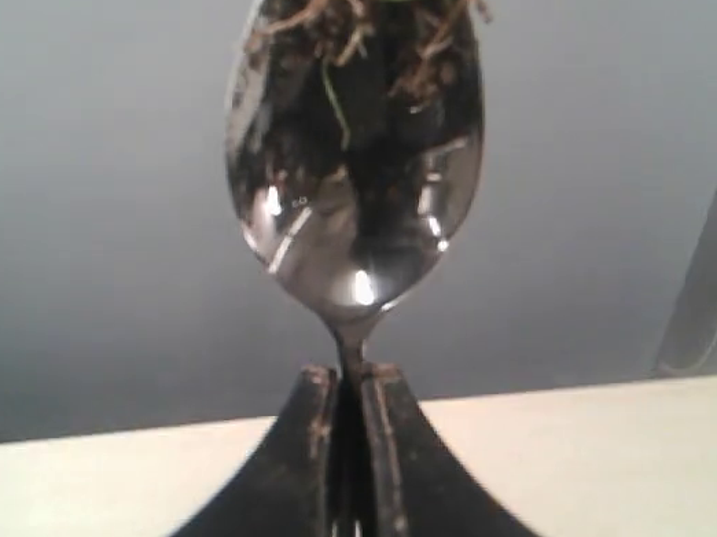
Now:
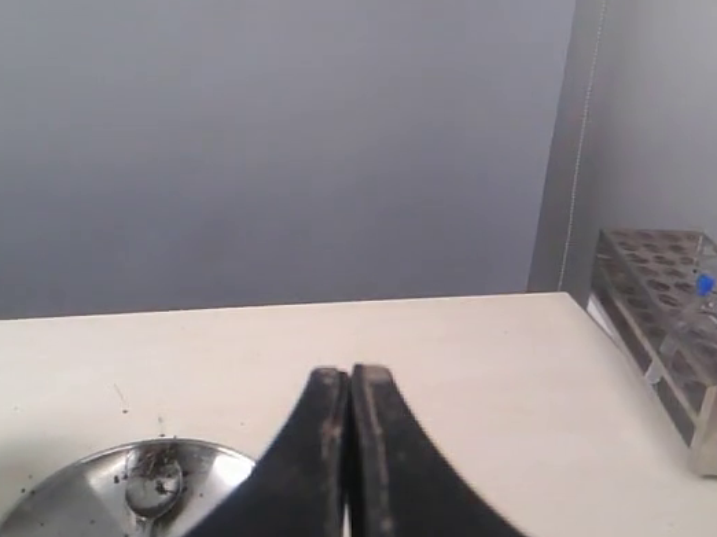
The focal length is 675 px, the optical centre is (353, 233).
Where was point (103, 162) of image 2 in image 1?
[157, 175]
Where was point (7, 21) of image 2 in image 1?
[14, 9]
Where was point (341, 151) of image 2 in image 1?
hidden
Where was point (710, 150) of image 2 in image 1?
out of view
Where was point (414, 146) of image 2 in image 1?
[551, 133]
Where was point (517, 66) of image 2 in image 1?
[705, 21]
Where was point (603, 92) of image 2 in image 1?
out of view
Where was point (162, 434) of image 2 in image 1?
out of view
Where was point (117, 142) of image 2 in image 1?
[171, 149]
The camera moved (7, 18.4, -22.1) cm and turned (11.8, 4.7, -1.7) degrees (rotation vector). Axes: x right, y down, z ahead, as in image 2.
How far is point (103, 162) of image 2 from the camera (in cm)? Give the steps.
Same point in image 1: (157, 175)
Lens distortion: small
With the camera's turn undone = (157, 175) rotated by (-11.8, -4.7, 1.7) degrees = (94, 308)
Parallax in y = 308 - 162 = 146 px
Pixels from centre = 308 - 233 = 75 px
Depth = (focal length × move down - pixels from centre × move ahead) / parallax = (675 × 18.4 - 75 × (-22.1)) / 146 = (12420 - (-1657.5)) / 146 = 14077.5 / 146 = 96.4 cm
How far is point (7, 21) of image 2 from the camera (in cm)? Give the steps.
Same point in image 1: (14, 9)
Lens distortion: small
With the camera's turn undone = (14, 9) rotated by (-11.8, -4.7, 1.7) degrees = (-35, 138)
Parallax in y = 138 - 21 = 117 px
Pixels from centre = 138 - 233 = -95 px
Depth = (focal length × move down - pixels from centre × move ahead) / parallax = (675 × 18.4 - (-95) × (-22.1)) / 117 = (12420 - 2099.5) / 117 = 10320.5 / 117 = 88.2 cm
